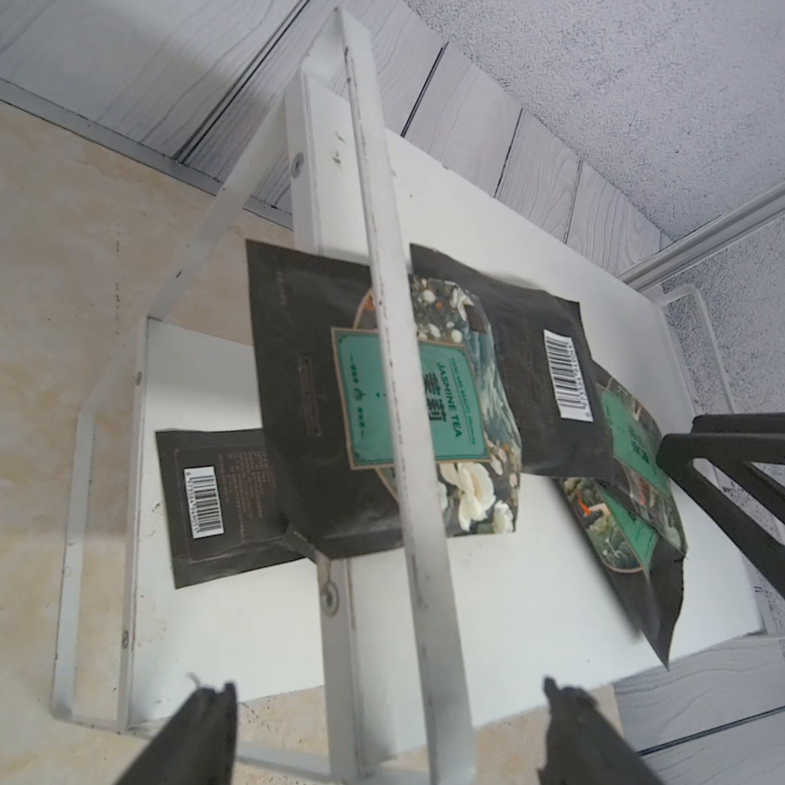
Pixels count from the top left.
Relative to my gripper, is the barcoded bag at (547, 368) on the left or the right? right
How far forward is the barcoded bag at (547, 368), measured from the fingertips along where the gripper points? 12 centimeters
